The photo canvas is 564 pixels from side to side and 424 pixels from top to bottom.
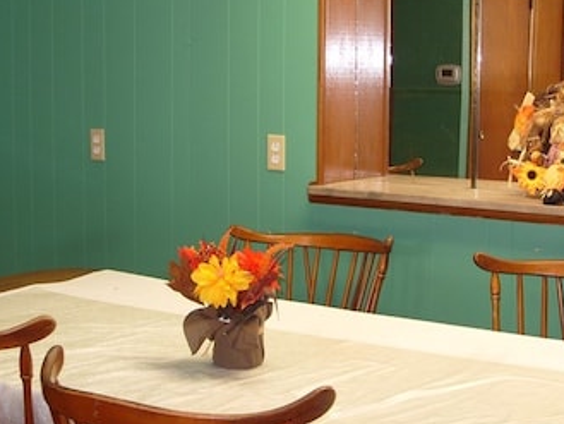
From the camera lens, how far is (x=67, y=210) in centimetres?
445

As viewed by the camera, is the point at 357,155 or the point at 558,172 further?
the point at 357,155

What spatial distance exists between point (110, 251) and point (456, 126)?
139cm

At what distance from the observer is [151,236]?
421 cm

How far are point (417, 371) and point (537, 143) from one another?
1.17 m

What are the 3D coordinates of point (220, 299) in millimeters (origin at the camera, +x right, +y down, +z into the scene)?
(-118, 168, 2336)

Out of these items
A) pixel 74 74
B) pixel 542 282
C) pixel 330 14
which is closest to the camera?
pixel 542 282

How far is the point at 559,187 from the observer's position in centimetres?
322

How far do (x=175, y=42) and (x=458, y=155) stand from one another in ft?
3.44

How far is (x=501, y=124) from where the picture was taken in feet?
11.6

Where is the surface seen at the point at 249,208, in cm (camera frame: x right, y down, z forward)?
(-10, -1, 391)

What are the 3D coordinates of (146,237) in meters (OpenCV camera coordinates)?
(-0.47, 0.09, 4.22)

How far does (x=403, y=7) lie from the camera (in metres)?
3.74

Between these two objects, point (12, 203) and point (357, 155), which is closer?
point (357, 155)

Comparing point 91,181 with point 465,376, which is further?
point 91,181

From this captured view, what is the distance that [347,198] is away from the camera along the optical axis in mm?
3633

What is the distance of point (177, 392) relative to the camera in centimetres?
226

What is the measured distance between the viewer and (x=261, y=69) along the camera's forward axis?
12.5 ft

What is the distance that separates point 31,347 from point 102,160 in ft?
5.79

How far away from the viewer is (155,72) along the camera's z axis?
13.5 feet

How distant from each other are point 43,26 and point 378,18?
4.36 ft

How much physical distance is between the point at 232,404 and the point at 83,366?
1.33 feet

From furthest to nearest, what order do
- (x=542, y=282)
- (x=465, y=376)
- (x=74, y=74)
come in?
(x=74, y=74) > (x=542, y=282) > (x=465, y=376)
